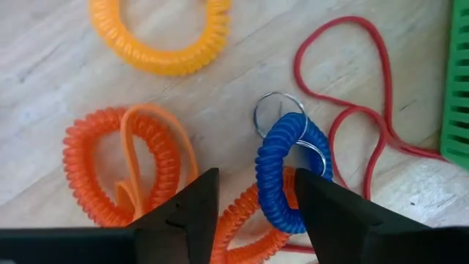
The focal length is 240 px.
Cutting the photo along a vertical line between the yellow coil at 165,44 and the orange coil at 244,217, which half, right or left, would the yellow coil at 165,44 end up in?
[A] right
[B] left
[B]
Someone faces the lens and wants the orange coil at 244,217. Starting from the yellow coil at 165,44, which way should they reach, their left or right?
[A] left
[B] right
[A]
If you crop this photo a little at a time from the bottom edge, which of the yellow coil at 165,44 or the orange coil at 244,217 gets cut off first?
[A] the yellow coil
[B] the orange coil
[B]
